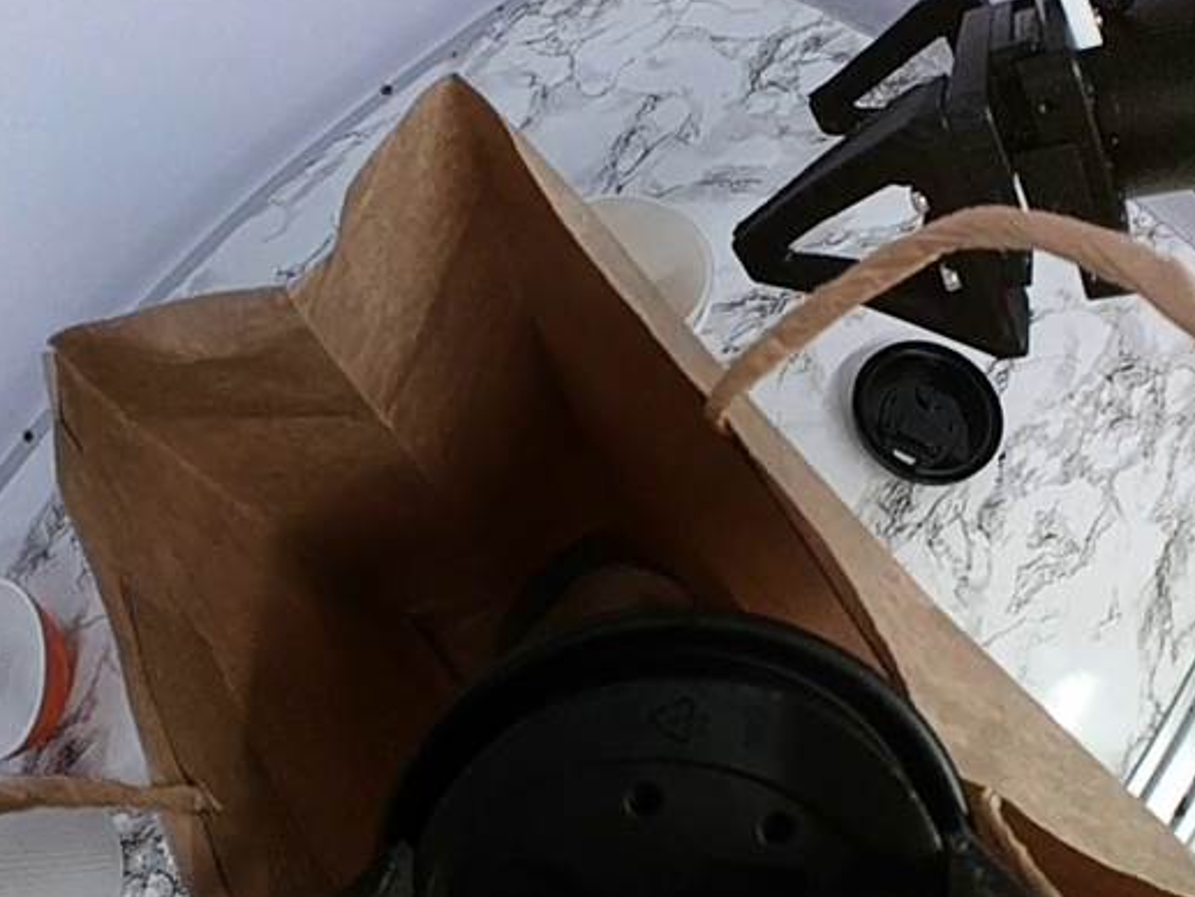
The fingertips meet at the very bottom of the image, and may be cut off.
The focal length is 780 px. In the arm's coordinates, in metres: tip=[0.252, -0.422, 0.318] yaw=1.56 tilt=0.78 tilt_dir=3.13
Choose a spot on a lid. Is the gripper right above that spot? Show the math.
Lid: at (925, 408)
Where the gripper would land: (677, 885)
Offset right in the picture ~ 0.145 m
Offset up in the picture ~ 0.206 m
Picture right, in the arm's axes = (cos(yaw), sin(yaw)) = (cos(1.56), sin(1.56)) = (0.011, 1.000)
Picture up, in the arm's axes = (-sin(yaw), cos(yaw)) = (-1.000, 0.011)
Move = offset right * picture right + offset up * picture up = 0.145 * (0.011, 1.000) + 0.206 * (-1.000, 0.011) = (-0.204, 0.147) m
Target = tip + move = (0.252, -0.422) + (-0.204, 0.147) = (0.048, -0.275) m
Distance to move = sqrt((-0.204)**2 + 0.147**2) = 0.251 m
Lined up (within 0.02 m)? 0.251 >= 0.02, so no
